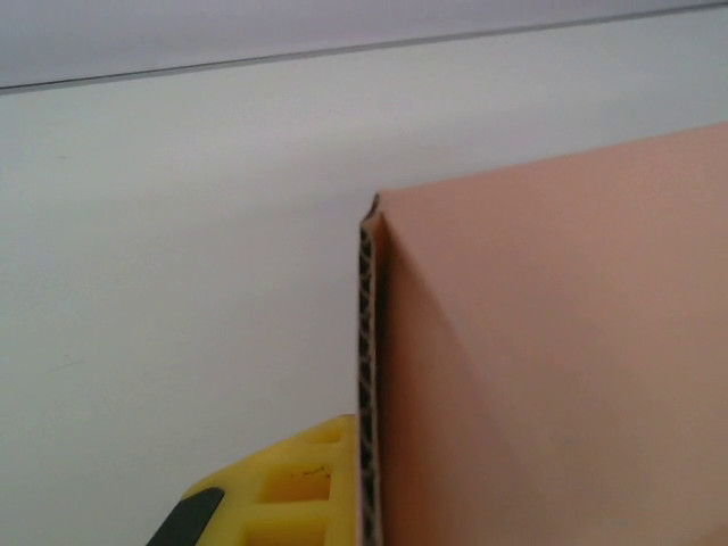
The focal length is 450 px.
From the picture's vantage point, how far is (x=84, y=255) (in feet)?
0.925

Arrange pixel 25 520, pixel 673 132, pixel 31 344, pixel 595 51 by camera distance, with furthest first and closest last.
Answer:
pixel 595 51 > pixel 673 132 > pixel 31 344 > pixel 25 520

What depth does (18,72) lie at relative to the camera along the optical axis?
1.241 feet

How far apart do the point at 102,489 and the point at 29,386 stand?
7.3cm

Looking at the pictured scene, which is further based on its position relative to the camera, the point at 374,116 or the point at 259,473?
the point at 374,116

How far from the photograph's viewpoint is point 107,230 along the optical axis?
0.293 metres

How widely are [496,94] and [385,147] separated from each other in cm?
12.8

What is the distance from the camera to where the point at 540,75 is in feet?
1.377

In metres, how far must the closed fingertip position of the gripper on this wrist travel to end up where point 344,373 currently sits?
0.160

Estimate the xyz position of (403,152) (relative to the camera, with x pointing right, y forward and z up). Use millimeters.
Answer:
(34, 351, 94)

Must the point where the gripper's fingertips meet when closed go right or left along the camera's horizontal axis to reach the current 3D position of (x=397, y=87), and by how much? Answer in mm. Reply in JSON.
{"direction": "right", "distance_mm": 31}

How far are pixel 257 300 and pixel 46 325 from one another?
121mm

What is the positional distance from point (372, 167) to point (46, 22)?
327mm

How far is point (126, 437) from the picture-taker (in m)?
0.225

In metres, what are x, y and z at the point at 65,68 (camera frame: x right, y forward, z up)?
(-0.259, 0.388, 0.179)

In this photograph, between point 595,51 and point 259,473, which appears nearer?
point 259,473

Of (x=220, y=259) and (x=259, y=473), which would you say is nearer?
(x=259, y=473)

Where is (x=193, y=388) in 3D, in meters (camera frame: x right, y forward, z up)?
(-0.090, 0.241, -0.063)

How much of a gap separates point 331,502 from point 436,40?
0.477 metres

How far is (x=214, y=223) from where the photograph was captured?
0.302 m

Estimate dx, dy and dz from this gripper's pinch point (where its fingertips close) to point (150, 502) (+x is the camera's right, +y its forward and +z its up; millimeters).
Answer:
(-102, 117, -74)

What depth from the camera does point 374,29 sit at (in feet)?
1.461

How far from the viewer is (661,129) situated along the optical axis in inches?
15.26

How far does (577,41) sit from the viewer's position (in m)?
0.458

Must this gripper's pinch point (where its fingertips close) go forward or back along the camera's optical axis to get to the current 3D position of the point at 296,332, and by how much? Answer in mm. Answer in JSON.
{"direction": "forward", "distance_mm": 170}

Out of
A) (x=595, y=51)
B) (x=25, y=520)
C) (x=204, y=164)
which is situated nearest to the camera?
(x=25, y=520)

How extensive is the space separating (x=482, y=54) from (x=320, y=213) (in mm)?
257
